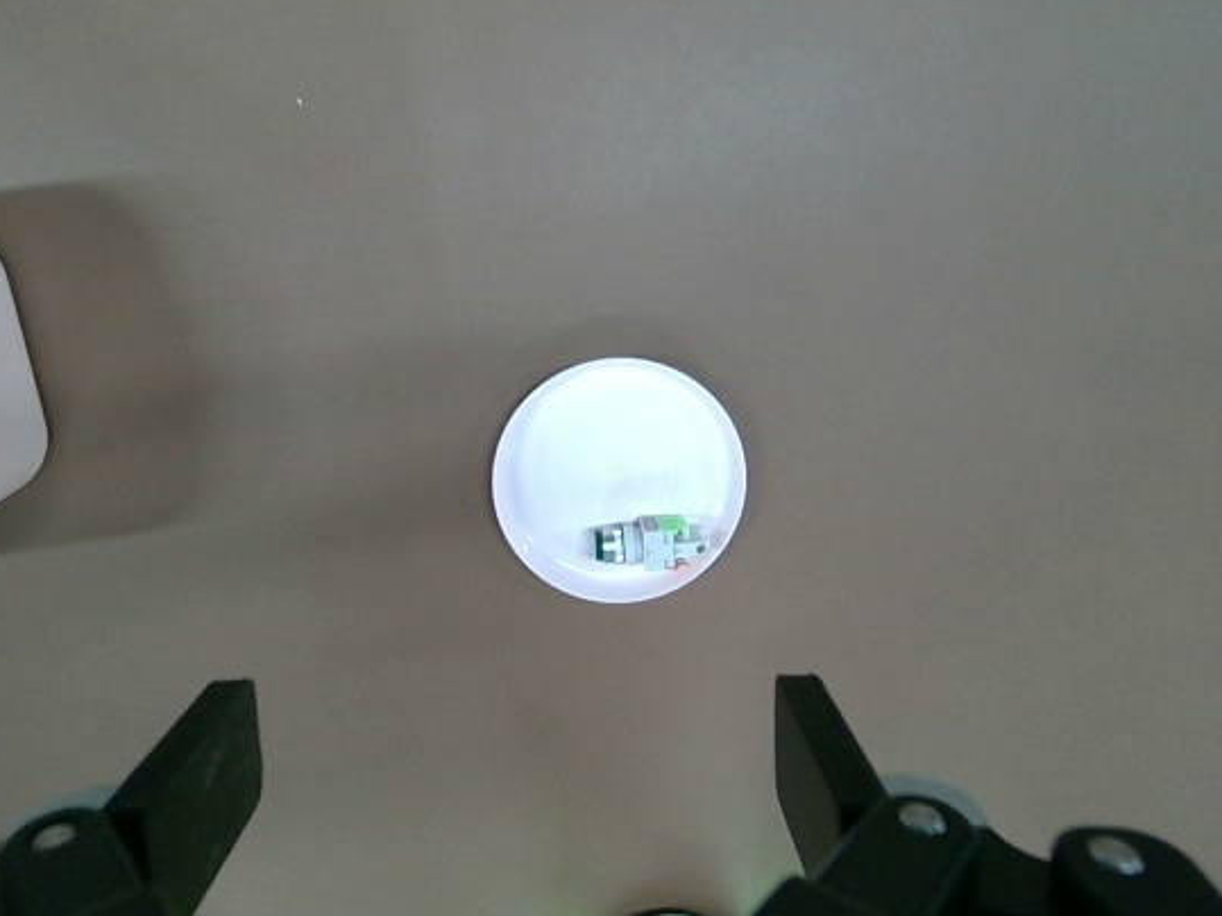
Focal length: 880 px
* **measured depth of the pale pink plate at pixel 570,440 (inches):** 25.4
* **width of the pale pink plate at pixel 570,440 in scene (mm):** 186
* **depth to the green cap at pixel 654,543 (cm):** 64.5
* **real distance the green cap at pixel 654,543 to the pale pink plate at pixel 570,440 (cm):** 9.7
